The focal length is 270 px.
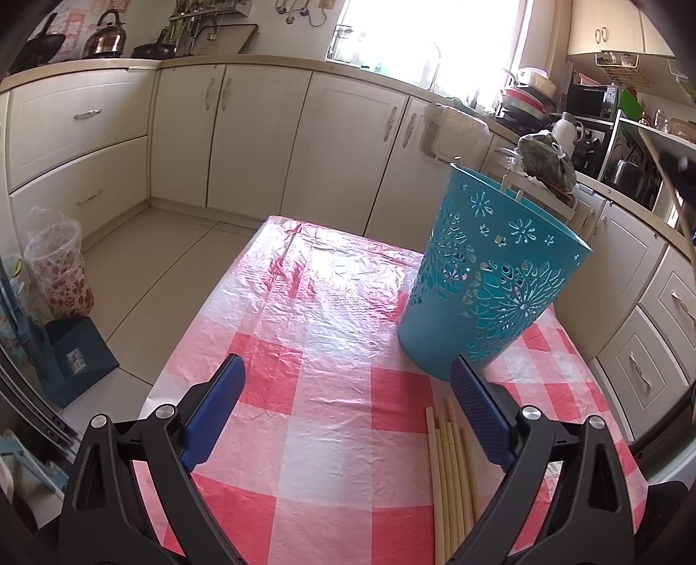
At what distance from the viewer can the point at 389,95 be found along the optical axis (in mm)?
794

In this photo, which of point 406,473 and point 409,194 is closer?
point 406,473

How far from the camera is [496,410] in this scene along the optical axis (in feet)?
0.232

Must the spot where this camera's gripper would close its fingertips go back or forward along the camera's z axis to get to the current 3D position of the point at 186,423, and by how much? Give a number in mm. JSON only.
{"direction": "back", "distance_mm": 68}

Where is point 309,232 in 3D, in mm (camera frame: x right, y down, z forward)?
(-48, -67, 350)

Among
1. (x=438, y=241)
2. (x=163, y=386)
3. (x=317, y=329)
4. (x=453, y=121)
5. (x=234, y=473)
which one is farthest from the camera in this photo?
(x=453, y=121)

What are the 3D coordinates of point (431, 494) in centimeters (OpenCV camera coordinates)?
(5.5, 13.8, 12.7)

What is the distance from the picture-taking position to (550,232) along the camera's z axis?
0.392 feet

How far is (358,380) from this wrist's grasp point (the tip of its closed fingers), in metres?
0.076

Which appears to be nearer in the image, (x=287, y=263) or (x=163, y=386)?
(x=163, y=386)

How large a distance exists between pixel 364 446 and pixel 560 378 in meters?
0.280

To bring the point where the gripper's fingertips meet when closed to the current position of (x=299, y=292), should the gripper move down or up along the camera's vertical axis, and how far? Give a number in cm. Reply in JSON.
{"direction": "up", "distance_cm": 2.5}

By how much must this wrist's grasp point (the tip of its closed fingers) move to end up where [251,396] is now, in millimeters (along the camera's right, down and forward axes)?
(-61, 40, 26)

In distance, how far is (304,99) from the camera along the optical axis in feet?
2.686

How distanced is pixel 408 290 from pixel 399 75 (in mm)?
1482

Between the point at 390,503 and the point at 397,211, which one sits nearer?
the point at 390,503

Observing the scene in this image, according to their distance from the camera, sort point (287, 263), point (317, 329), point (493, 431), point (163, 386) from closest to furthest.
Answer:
point (493, 431) → point (163, 386) → point (317, 329) → point (287, 263)

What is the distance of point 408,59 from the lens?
110.9cm

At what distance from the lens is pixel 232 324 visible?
196mm

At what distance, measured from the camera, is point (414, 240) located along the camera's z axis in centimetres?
112.8

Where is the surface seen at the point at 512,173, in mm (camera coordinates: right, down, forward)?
(540, -354, 697)

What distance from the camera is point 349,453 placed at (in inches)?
5.66

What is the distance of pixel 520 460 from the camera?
0.046 meters

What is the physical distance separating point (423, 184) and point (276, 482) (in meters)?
1.054

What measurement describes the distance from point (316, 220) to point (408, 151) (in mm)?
475

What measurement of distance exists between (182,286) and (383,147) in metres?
0.874

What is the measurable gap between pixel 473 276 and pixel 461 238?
2.6 centimetres
